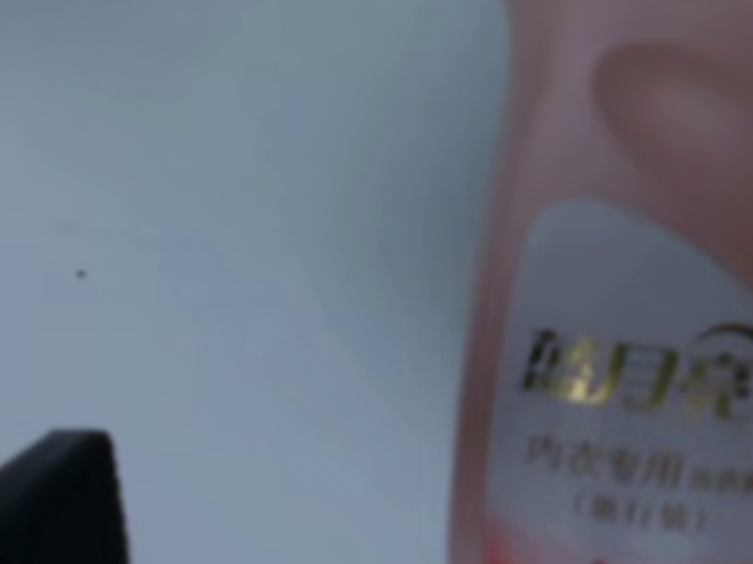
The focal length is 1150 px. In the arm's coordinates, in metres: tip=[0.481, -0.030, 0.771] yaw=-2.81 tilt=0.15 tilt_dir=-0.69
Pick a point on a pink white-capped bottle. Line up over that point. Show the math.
Pink white-capped bottle: pixel (694, 239)
Spot straight below the gripper: (572, 406)
Error right in the image ≈ 0.013 m
Error up in the image ≈ 0.021 m
Image right, in the arm's axes = (cos(yaw), sin(yaw)) = (cos(-2.81), sin(-2.81)) = (-0.946, -0.326)
Image up, in the arm's axes = (-sin(yaw), cos(yaw)) = (0.326, -0.946)
Move = error right · image right + error up · image up = 0.013 · (-0.946, -0.326) + 0.021 · (0.326, -0.946) = (-0.005, -0.024) m
Target = tip + move = (0.481, -0.030) + (-0.005, -0.024) = (0.476, -0.054) m
Distance to move = √((-0.005)² + (-0.024)²) = 0.025 m
Lined up before the move (within 0.02 m)? 0.025 ≥ 0.02, so no
